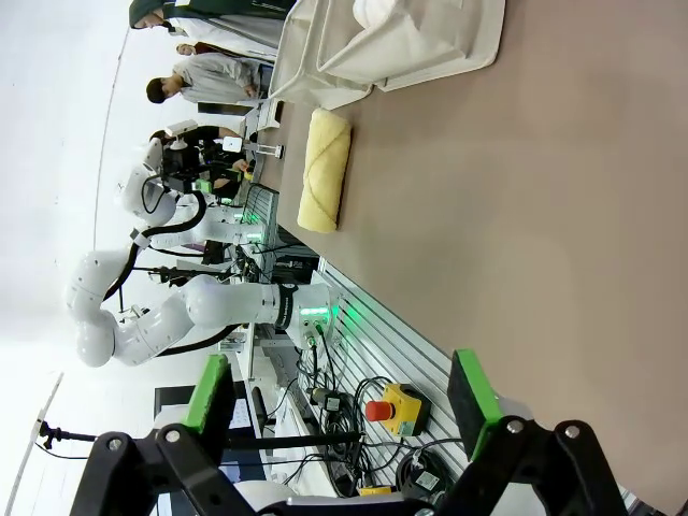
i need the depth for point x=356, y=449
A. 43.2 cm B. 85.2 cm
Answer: B
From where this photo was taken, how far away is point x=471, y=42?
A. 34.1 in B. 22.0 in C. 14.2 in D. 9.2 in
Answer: C
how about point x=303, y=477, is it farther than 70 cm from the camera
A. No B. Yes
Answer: B
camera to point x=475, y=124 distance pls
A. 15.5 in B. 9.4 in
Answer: A
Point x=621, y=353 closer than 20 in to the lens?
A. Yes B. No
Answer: A
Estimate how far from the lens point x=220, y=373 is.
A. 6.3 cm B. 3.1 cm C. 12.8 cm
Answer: C
